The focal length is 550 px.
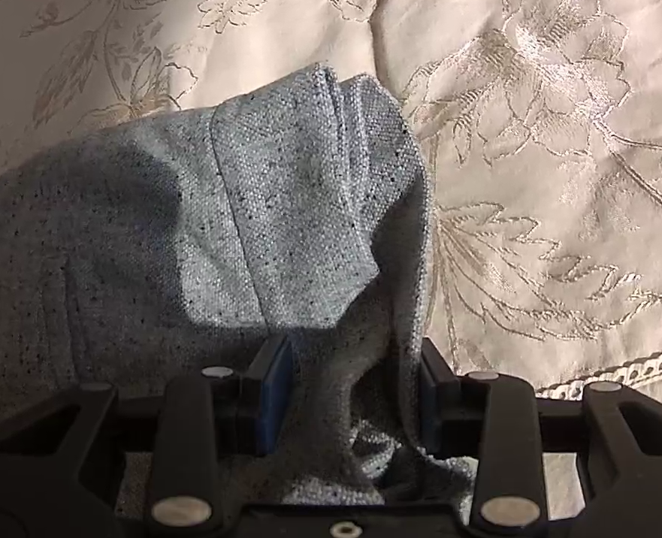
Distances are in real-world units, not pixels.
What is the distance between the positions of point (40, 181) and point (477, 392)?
15.4 centimetres

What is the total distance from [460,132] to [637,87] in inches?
2.55

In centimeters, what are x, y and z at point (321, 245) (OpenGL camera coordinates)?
(-0.3, 0.6, -14.7)

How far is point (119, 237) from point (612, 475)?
14.1 centimetres

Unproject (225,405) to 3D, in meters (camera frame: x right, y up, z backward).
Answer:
(-0.019, -0.024, -0.098)

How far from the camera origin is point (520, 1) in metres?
0.191

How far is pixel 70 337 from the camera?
15.5cm

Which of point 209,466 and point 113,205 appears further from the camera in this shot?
point 113,205

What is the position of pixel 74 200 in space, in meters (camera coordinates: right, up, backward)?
(-0.082, 0.020, -0.166)

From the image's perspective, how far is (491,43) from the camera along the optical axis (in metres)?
0.191

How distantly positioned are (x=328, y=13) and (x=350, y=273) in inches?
5.33

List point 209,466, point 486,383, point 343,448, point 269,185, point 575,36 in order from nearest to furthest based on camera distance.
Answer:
point 209,466, point 486,383, point 343,448, point 269,185, point 575,36

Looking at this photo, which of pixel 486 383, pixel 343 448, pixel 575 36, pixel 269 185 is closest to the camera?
pixel 486 383

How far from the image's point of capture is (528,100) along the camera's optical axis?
17.8cm

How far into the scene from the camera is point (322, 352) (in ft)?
0.463

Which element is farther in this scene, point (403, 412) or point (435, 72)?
point (435, 72)

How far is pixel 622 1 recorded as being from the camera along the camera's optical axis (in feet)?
0.568

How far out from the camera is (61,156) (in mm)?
173

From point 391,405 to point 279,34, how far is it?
168mm

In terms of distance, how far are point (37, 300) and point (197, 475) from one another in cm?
12.0

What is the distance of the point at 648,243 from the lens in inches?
5.91

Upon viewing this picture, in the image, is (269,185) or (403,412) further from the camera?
(269,185)

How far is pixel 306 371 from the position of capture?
0.140 metres
